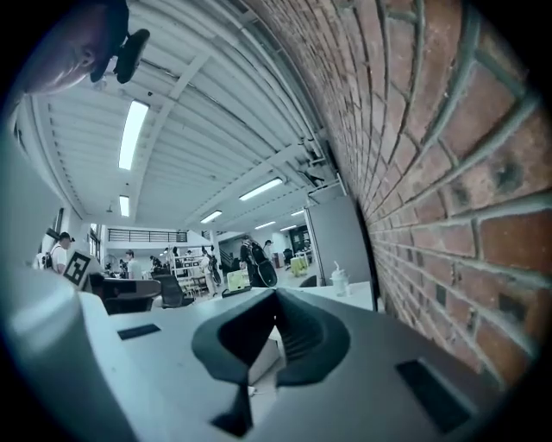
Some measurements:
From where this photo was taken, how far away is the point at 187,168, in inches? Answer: 86.8 inches
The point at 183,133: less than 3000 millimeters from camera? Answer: Yep
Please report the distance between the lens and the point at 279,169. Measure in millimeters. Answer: 2830 millimeters
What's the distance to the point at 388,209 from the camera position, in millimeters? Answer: 417 millimeters
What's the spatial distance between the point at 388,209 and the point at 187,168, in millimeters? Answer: 3035 millimeters
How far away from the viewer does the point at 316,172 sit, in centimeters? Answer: 265.6 centimeters
